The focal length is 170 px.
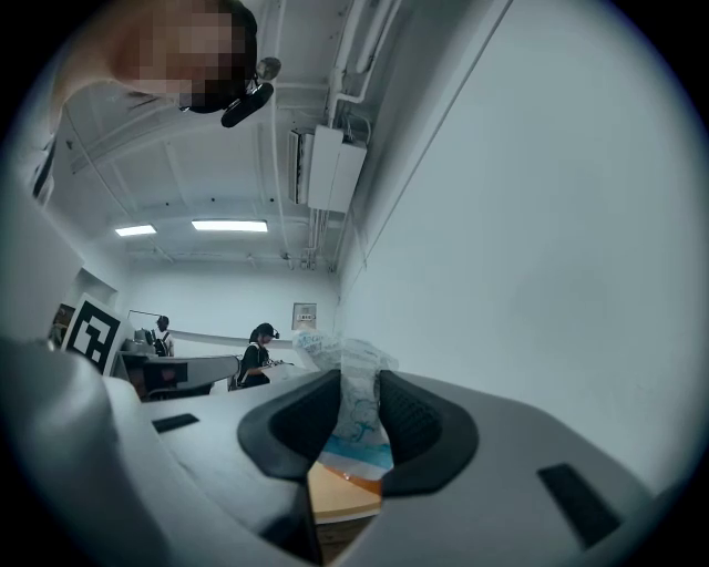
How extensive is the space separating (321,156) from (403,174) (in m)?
0.918

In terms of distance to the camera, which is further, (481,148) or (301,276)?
(301,276)

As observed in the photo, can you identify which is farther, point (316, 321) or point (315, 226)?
point (316, 321)

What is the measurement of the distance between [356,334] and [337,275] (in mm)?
1954

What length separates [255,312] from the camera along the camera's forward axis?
10.042ft

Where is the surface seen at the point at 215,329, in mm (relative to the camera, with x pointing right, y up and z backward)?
(-2809, -859, -2718)

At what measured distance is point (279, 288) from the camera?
3.369 meters

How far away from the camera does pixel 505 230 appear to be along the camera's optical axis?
420 millimetres

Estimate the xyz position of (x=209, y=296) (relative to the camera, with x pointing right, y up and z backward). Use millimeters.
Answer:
(-3110, -208, -2901)

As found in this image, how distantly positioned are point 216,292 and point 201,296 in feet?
1.262

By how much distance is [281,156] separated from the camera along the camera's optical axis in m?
1.780

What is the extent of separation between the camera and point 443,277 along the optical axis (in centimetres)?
71.4

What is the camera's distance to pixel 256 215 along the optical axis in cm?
247.0

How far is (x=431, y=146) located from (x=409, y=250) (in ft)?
2.100

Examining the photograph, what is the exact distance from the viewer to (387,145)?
144.1 centimetres

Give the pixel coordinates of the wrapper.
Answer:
(355,413)

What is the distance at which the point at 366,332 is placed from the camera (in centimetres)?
173.1

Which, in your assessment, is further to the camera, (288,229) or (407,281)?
(288,229)
